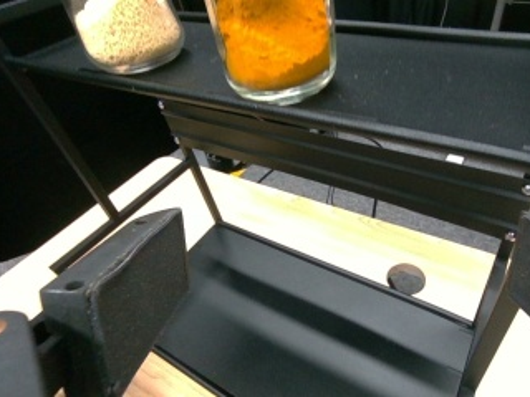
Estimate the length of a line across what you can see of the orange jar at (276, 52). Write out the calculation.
Physical span ≈ 5.7 cm
Edge pixels: (219, 52), (335, 52)
Span in the image = 335 − 219 = 116 px
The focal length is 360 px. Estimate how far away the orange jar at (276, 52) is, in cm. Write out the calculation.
Depth = focal length × physical span ÷ span in the image = 360 × 5.7 ÷ 116 = 17.7 cm
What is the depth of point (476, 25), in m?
1.893
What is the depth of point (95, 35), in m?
0.223
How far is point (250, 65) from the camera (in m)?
0.168
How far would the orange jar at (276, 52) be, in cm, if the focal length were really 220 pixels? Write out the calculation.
Depth = focal length × physical span ÷ span in the image = 220 × 5.7 ÷ 116 = 10.8 cm
